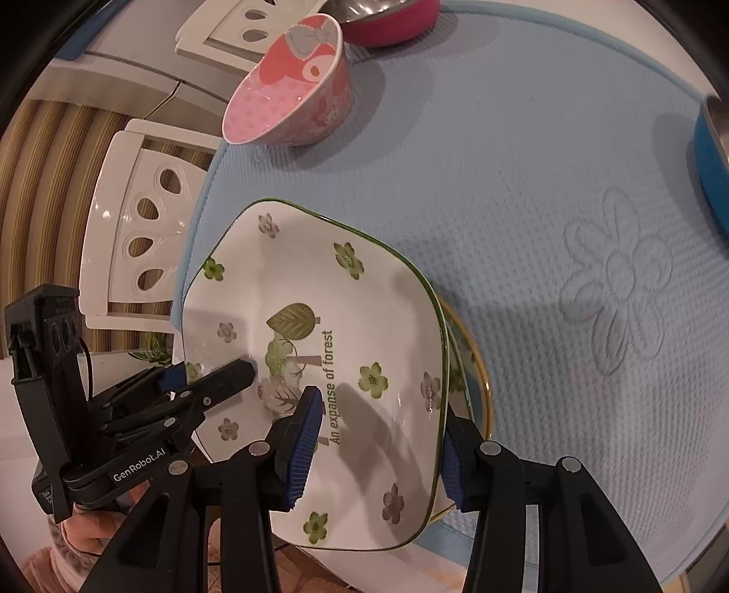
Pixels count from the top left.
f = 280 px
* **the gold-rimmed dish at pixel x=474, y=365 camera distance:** 15.3 cm.
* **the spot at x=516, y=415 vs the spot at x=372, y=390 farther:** The spot at x=516, y=415.
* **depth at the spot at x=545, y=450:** 13.4 cm.
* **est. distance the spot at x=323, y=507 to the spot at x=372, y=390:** 7.1 cm.
